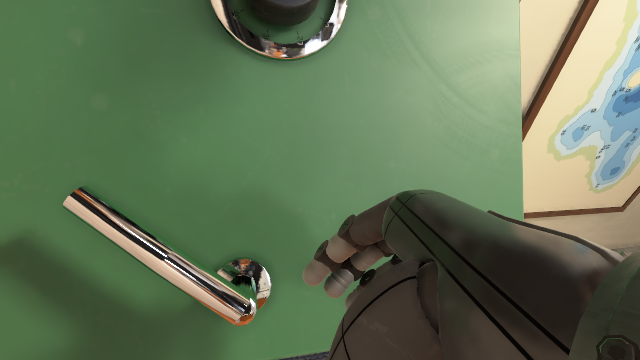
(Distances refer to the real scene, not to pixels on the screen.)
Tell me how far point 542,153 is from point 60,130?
48.51 inches

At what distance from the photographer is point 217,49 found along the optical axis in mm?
215

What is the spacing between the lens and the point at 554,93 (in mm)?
901

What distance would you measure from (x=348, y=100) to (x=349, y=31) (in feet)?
0.17

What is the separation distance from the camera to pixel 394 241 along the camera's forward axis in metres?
0.10

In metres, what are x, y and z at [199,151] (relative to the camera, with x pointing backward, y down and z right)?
(-0.212, -0.019, -0.082)

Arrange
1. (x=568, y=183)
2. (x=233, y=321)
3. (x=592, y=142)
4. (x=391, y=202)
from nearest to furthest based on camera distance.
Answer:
(x=391, y=202), (x=233, y=321), (x=592, y=142), (x=568, y=183)

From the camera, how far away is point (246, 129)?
21.9 cm

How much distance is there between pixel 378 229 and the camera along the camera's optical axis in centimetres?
12.8

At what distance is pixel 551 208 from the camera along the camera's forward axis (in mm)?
1225

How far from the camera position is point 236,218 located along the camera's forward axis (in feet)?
0.72

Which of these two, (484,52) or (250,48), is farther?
(484,52)

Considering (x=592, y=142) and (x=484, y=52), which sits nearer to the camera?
(x=484, y=52)

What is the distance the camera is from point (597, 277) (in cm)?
5.0

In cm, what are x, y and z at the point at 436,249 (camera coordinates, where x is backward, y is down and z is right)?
(-7.6, 1.7, 2.8)

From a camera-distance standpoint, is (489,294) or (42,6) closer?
(489,294)

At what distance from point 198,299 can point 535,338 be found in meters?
0.16

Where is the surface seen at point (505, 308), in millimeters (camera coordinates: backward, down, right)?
(-53, 22, 31)

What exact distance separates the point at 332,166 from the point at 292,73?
0.242 ft

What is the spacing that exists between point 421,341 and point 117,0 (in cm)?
25.1

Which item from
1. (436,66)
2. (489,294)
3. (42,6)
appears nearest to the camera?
(489,294)

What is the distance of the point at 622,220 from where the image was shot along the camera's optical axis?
1.41 meters

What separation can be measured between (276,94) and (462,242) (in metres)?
0.18
